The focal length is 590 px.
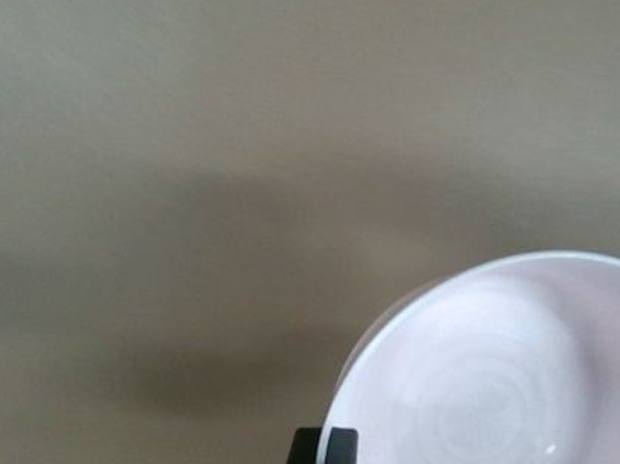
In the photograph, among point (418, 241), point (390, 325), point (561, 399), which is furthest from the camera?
point (418, 241)

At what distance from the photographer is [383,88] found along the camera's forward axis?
28.1 centimetres

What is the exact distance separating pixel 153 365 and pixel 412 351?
0.16 m

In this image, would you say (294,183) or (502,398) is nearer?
(502,398)

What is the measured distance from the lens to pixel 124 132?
10.78 inches

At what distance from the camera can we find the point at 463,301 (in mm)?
188

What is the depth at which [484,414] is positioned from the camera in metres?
0.19

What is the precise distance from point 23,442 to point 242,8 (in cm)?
23.3

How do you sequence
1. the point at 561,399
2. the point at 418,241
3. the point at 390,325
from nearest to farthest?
the point at 390,325 < the point at 561,399 < the point at 418,241

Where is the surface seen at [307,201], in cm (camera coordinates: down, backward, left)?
(-1.4, -28.7, 0.1)

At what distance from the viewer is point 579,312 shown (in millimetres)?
181

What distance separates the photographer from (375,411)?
0.18m

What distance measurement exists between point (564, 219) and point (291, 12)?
17.3 centimetres

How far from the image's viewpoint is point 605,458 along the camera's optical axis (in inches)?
7.18

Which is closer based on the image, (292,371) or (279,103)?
(279,103)

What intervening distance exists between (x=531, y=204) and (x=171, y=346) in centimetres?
19.7

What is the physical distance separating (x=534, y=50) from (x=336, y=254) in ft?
0.46

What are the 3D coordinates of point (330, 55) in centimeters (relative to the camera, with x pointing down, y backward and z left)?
(-8.2, -27.6, -1.0)

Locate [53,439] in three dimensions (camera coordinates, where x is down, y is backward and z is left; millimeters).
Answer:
(103, -297, 127)

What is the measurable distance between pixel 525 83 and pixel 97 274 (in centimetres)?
22.7

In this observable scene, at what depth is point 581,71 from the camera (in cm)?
28.8

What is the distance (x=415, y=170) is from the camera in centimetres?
28.9
